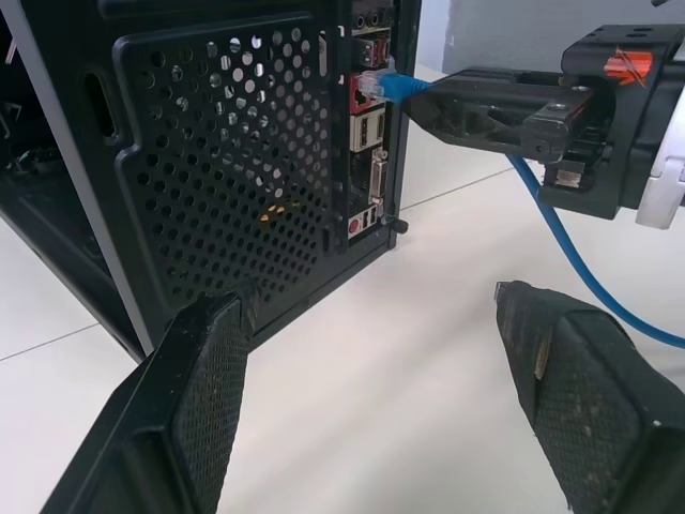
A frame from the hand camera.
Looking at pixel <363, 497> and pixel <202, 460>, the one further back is pixel <363, 497>.
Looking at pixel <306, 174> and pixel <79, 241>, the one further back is pixel <79, 241>.
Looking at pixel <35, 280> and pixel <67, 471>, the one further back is pixel <35, 280>.
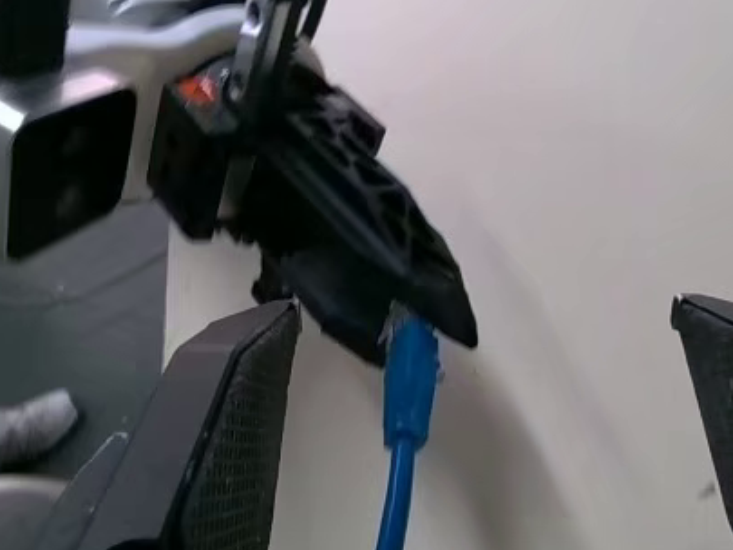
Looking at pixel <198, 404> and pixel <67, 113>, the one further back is pixel <67, 113>.
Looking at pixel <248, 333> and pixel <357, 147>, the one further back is pixel <357, 147>.
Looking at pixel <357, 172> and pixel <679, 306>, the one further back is pixel <357, 172>.
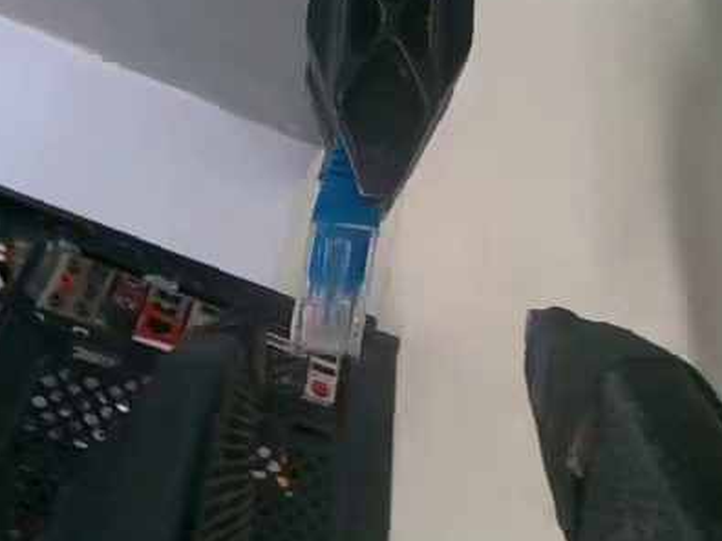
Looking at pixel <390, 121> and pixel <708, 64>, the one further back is pixel <708, 64>.
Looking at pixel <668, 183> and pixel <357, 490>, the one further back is pixel <357, 490>.
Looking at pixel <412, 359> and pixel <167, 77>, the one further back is pixel <167, 77>.
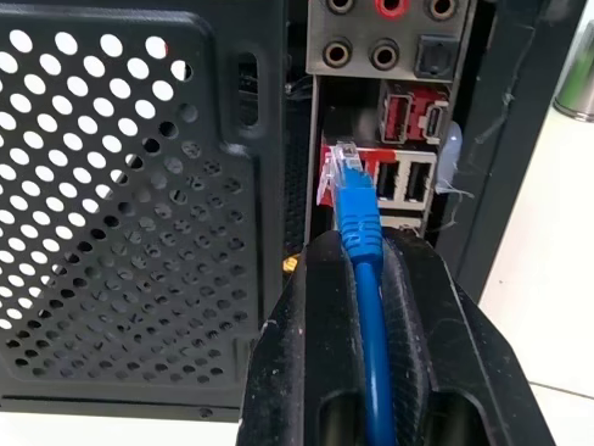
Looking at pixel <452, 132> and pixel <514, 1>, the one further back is pixel <452, 132>.
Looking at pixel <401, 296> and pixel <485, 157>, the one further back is pixel <485, 157>.
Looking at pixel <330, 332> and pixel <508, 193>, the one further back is pixel <508, 193>.
